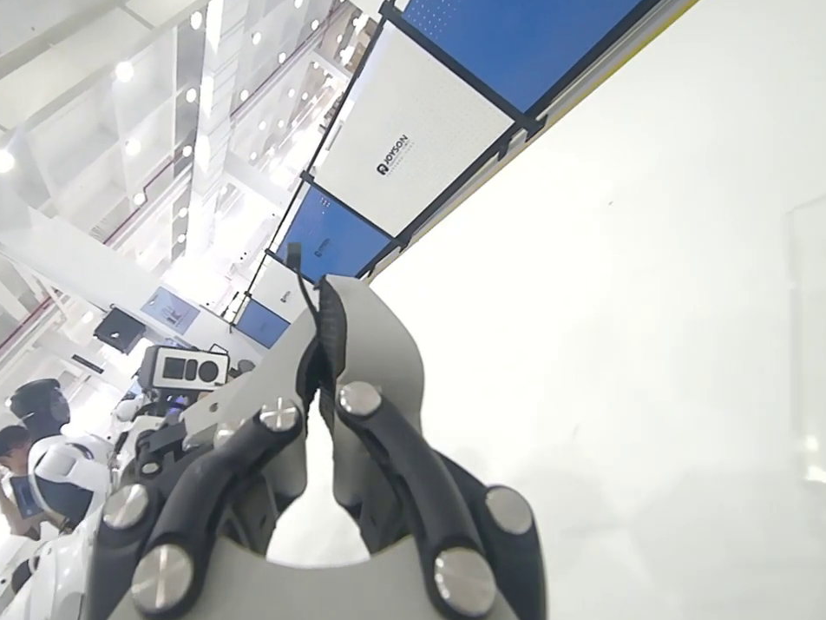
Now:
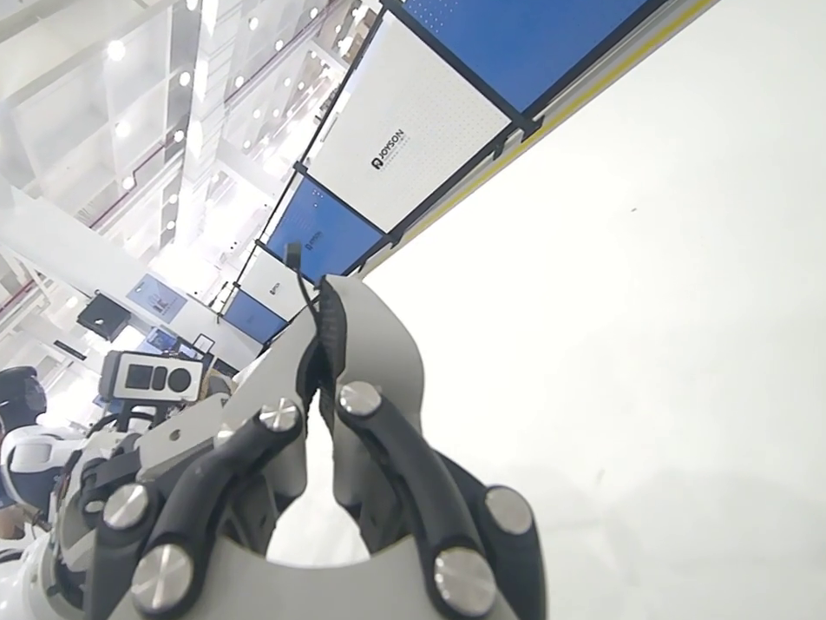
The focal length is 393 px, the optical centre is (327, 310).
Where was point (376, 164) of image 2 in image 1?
[381, 170]
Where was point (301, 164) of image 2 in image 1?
[307, 173]
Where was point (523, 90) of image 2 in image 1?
[524, 91]
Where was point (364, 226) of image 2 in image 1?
[372, 231]
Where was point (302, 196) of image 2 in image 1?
[309, 204]
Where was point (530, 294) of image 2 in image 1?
[526, 284]
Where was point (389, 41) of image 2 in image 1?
[390, 49]
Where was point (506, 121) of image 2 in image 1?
[509, 121]
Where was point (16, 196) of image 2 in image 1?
[33, 216]
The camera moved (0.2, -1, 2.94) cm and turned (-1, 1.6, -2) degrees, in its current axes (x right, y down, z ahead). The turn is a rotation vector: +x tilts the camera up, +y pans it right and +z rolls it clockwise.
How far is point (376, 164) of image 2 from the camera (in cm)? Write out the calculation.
Match in image 1: (381, 170)
Lens distortion: small
Corrected for the turn = (381, 170) rotated by (1, -1.6, 2) degrees = (375, 165)
Shift in x = 375 - 376 = -1 px, too small to triangulate
Estimated depth ~ 274.4 cm
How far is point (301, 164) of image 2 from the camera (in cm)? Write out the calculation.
Match in image 1: (307, 173)
Lens distortion: small
Corrected for the turn = (307, 173) rotated by (1, -1.6, 2) degrees = (301, 164)
Shift in x = 301 - 301 = 0 px, too small to triangulate
Estimated depth ~ 299.9 cm
